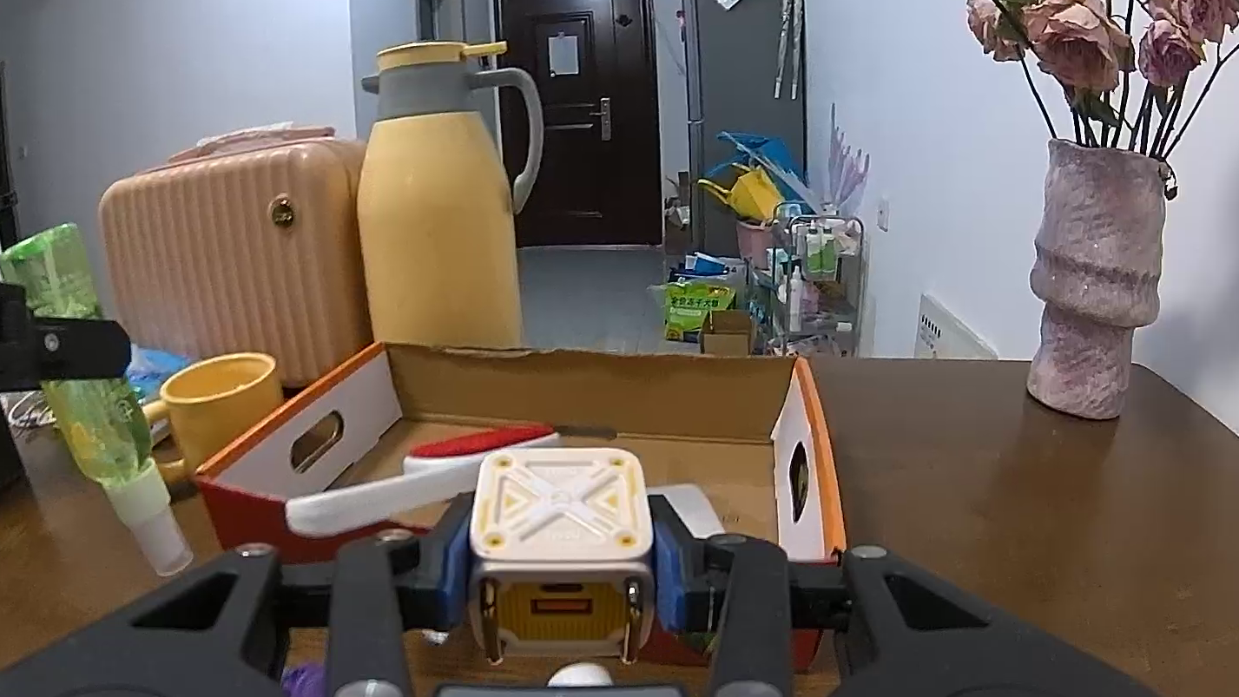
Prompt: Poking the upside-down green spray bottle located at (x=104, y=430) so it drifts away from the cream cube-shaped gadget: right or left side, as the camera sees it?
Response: right

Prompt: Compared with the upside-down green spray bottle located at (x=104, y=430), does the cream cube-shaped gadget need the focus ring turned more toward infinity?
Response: no

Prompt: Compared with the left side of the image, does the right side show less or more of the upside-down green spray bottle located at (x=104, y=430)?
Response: less

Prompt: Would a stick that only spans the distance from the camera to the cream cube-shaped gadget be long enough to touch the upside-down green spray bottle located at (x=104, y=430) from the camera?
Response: no

